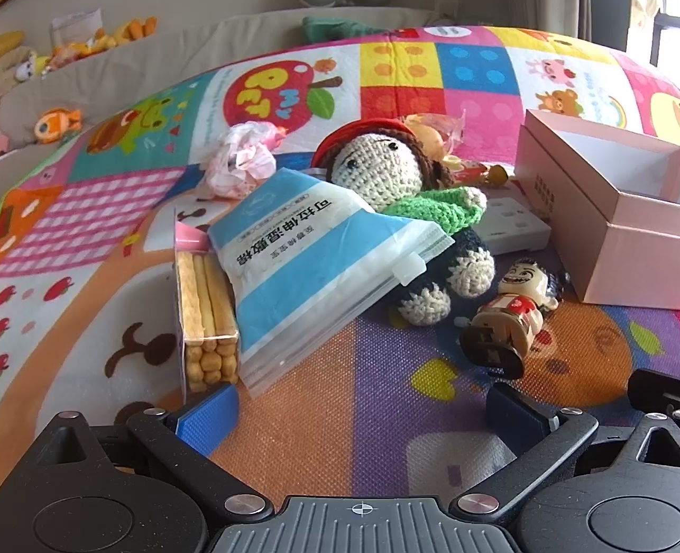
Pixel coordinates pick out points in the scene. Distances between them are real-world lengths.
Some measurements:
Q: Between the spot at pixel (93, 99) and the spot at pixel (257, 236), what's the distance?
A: 140.3 centimetres
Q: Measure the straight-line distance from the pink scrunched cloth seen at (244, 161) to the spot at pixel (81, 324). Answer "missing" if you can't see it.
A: 18.4 centimetres
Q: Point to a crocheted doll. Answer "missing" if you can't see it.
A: (402, 188)
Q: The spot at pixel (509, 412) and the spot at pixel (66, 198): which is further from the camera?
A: the spot at pixel (66, 198)
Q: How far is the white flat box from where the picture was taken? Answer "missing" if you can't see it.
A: 23.4 centimetres
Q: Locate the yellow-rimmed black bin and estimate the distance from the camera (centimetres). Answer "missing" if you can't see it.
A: missing
